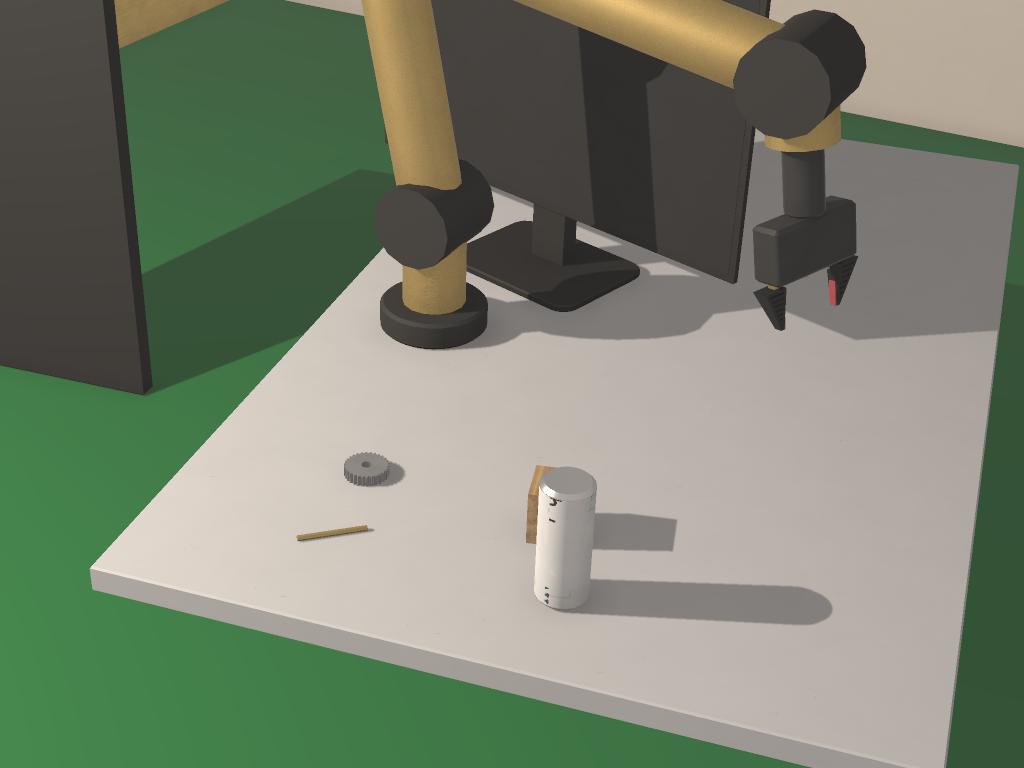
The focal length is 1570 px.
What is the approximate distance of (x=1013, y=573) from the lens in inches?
102.11

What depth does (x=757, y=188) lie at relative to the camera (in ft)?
7.735

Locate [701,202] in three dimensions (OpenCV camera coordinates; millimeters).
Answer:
(226, -217, 1877)

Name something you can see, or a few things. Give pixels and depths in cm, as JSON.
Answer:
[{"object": "gear", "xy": [366, 469], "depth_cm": 166.4}]

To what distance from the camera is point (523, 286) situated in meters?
2.039

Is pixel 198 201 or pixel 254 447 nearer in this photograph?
pixel 254 447

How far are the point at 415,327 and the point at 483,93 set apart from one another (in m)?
0.363

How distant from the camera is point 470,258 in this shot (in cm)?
210.4

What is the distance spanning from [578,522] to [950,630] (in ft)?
1.223

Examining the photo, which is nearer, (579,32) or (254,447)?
(254,447)

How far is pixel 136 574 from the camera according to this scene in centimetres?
151.9

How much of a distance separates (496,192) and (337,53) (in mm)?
2490

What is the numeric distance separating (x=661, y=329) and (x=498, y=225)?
0.356 meters

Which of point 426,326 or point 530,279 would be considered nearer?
point 426,326

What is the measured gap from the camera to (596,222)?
2007mm

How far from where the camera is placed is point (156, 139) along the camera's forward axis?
4049 mm

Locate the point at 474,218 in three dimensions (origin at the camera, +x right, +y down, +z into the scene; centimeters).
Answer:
(-4.5, -19.7, 187.1)

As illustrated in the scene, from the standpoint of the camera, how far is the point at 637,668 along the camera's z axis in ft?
4.679
